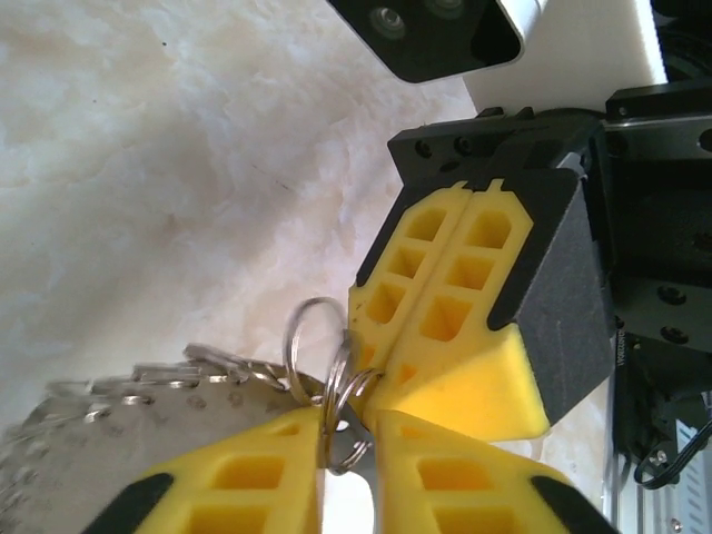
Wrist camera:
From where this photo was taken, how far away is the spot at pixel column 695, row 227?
The spot at pixel column 695, row 227 sits about 0.101 m away.
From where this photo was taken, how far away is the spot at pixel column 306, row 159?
The spot at pixel column 306, row 159 sits about 0.314 m away.
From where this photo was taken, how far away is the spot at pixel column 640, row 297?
The spot at pixel column 640, row 297 sits about 0.120 m away.
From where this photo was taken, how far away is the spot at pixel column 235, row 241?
The spot at pixel column 235, row 241 sits about 0.261 m away.
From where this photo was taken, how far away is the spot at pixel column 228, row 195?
The spot at pixel column 228, row 195 sits about 0.272 m away.
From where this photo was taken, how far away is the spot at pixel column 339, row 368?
The spot at pixel column 339, row 368 sits about 0.103 m away.
